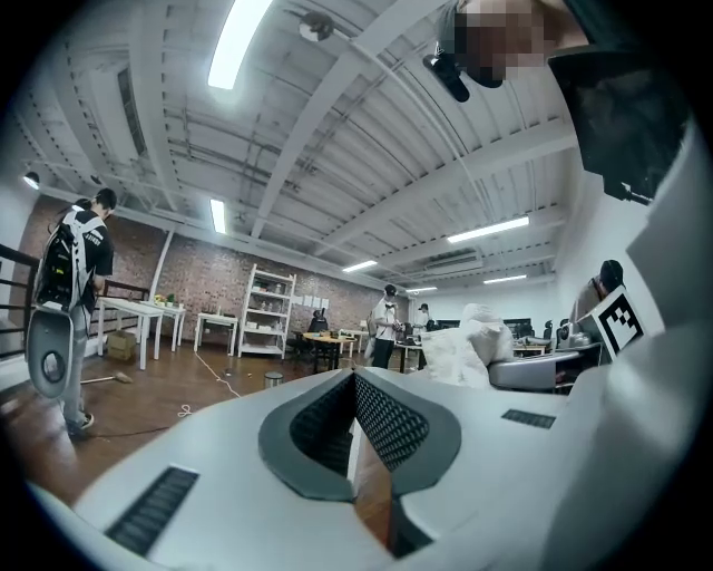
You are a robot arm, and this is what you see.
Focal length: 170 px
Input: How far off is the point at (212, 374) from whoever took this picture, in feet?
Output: 6.1 ft.
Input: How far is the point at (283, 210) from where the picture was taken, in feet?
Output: 10.1 ft.
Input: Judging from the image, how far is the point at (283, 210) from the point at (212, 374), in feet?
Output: 10.3 ft.
